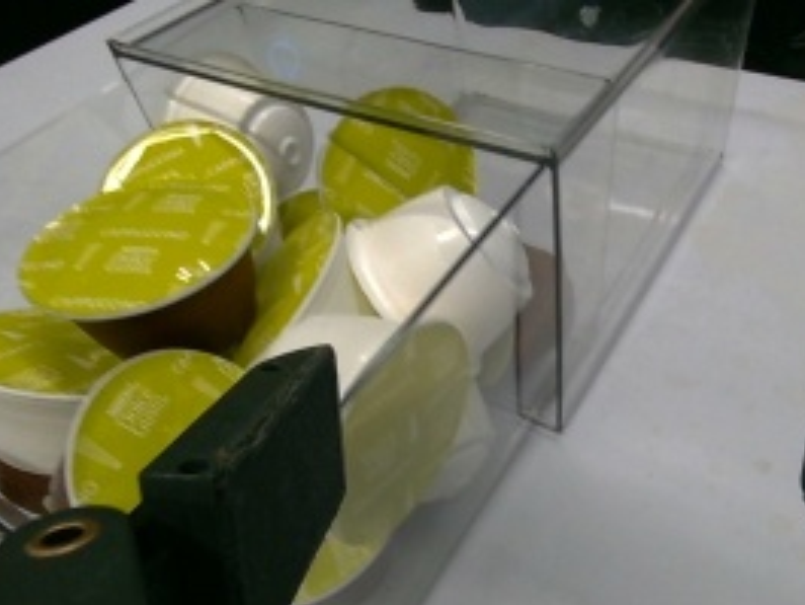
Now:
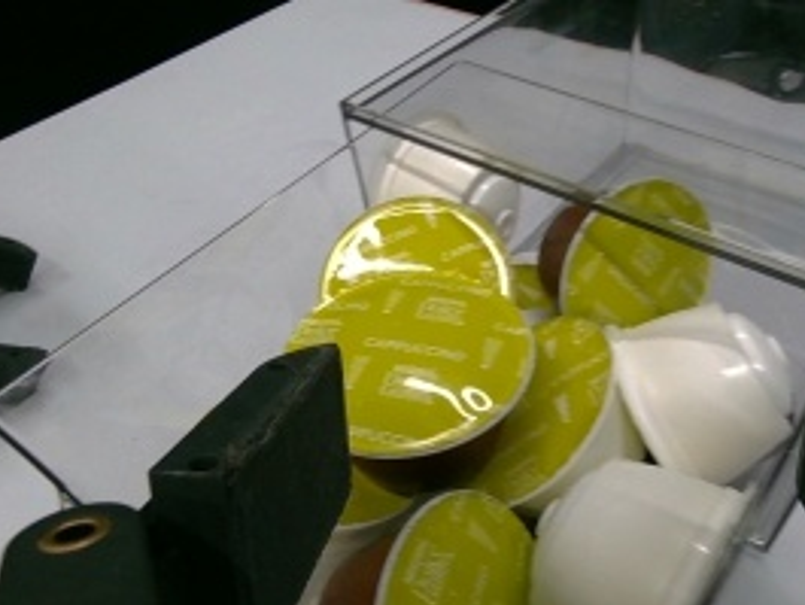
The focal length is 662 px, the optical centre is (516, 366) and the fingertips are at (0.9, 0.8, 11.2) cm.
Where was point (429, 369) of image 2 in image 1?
[154, 248]
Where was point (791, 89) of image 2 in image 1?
[591, 25]
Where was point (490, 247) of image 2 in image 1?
[253, 161]
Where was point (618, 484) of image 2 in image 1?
[324, 332]
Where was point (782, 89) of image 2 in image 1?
[585, 26]
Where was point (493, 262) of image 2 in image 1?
[256, 174]
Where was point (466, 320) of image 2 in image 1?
[197, 209]
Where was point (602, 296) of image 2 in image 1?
[363, 198]
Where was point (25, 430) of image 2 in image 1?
out of view
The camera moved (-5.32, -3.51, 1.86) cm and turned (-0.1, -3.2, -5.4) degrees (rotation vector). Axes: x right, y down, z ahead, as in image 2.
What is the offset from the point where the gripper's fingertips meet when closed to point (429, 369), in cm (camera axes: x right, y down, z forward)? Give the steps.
Match in image 1: (154, 248)
Lens distortion: small
Corrected for the turn = (154, 248) rotated by (0.1, 3.2, 5.4) degrees = (213, 219)
Shift in x = 213 − 429 = -216 px
Pixels from centre = 213 − 516 = -303 px
Depth = (focal length × move right − pixels from centre × move ahead) / shift = (662 × (-5.32) − (-303) × 1.86) / (-216) = (-3521.84 − (-563.58)) / (-216) = -2958.26 / (-216) = 13.7 cm
Right of the camera = (x − centre x) × depth / focal length = (429 − 516) × 13.7 / 662 = -1.8 cm
Down from the camera = (y − centre y) × depth / focal length = (369 − 366) × 13.7 / 662 = 0.1 cm
From the fingertips = (right, down, depth) − fingertips = (-1.8, 0.1, 13.7) − (0.9, 0.8, 11.2) = (-2.7, -0.7, 2.5) cm
Would closing now pinch that exact spot? no
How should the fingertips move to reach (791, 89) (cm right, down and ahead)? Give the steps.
Match in image 1: (591, 25)
Lens distortion: small
Corrected for the turn = (591, 25) rotated by (0.1, 3.2, 5.4) degrees = (661, 31)
Shift in x = 661 − 791 = -130 px
Pixels from centre = 661 − 516 = 145 px
Depth = (focal length × move right − pixels from centre × move ahead) / shift = (662 × (-5.32) − 145 × 1.86) / (-130) = (-3521.84 − 269.7) / (-130) = -3791.54 / (-130) = 29.2 cm
Right of the camera = (x − centre x) × depth / focal length = (791 − 516) × 29.2 / 662 = 12.1 cm
Down from the camera = (y − centre y) × depth / focal length = (89 − 366) × 29.2 / 662 = -12.2 cm
From the fingertips = (right, down, depth) − fingertips = (12.1, -12.2, 29.2) − (0.9, 0.8, 11.2) = (11.2, -13.0, 18.0) cm
Would closing now pinch that exact spot? no
